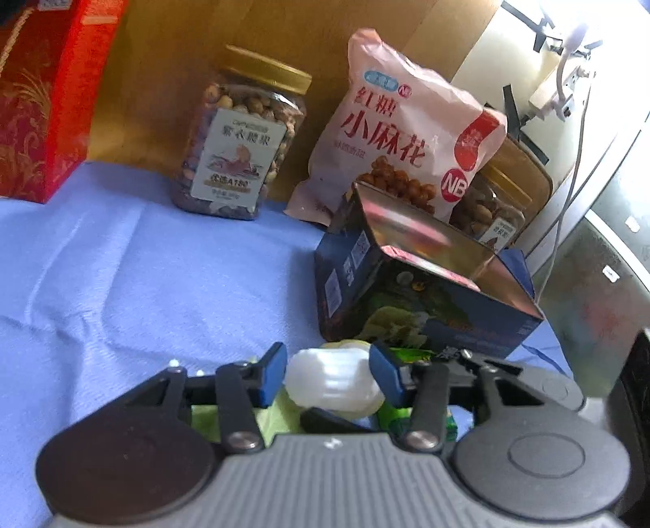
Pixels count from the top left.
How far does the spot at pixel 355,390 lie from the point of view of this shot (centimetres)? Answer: The depth is 14.2 centimetres.
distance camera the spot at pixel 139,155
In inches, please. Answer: 10.7 inches, roughly.
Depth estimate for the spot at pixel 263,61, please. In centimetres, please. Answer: Close to 19.3 centimetres.
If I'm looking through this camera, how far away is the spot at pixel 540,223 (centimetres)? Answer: About 56.6 centimetres from the camera.
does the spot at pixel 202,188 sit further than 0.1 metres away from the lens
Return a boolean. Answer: True
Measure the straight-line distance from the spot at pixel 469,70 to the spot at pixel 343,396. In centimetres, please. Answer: Straight line: 42.7 centimetres.
